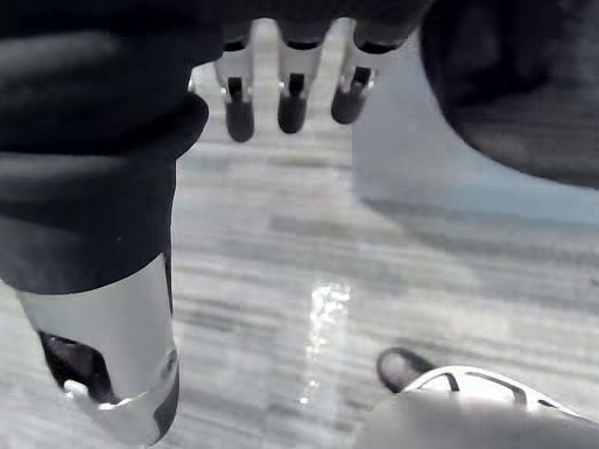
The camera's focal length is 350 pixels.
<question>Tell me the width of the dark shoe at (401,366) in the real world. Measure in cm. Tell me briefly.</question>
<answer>Measured across, the dark shoe at (401,366) comes to 6.5 centimetres.</answer>
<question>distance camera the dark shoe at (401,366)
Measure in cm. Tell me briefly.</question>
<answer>The dark shoe at (401,366) lies at roughly 50.4 centimetres from the camera.</answer>
